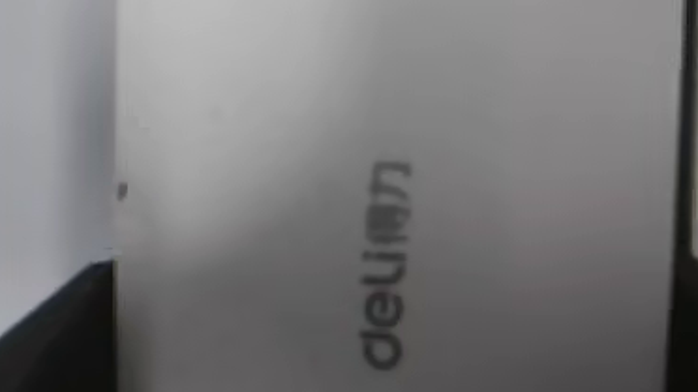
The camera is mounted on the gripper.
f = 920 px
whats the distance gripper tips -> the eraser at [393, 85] About 0.038 metres
